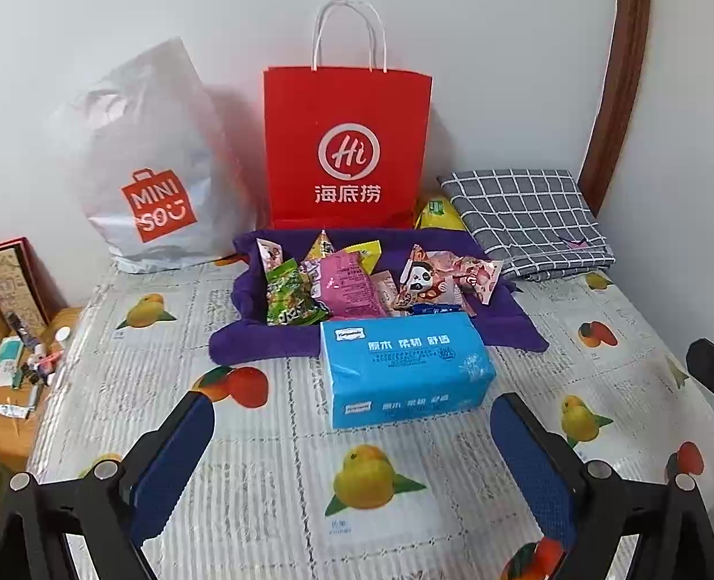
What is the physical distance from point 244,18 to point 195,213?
0.993 ft

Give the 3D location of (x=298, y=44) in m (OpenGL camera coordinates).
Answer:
(-0.086, 0.368, -0.429)

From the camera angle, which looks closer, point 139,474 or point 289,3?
point 139,474

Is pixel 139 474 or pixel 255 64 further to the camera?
pixel 255 64

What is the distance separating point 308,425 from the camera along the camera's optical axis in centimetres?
30.8

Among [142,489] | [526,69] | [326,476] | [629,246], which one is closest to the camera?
[142,489]

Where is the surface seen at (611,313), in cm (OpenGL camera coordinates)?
(41.6, -3.6, -46.6)

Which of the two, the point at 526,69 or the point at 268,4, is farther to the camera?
the point at 526,69

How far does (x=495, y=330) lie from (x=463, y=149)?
1.227ft

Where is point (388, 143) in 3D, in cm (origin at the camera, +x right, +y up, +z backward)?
(4.4, 20.3, -45.8)

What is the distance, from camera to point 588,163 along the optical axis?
0.640m

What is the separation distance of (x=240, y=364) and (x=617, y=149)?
83.1cm

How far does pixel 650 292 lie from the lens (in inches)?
21.88

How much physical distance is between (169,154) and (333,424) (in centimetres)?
36.0

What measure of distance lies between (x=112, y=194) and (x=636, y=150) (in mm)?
953

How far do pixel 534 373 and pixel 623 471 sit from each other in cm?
16.6

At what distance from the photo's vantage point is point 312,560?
8.17 inches

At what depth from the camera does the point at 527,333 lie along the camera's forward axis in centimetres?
38.6

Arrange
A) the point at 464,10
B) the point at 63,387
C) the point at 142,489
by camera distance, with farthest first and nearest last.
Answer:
the point at 464,10 → the point at 63,387 → the point at 142,489

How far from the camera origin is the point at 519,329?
0.383m

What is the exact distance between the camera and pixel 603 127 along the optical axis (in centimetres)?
57.1

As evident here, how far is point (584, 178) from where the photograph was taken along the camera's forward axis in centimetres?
66.3

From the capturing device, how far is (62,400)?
280 millimetres
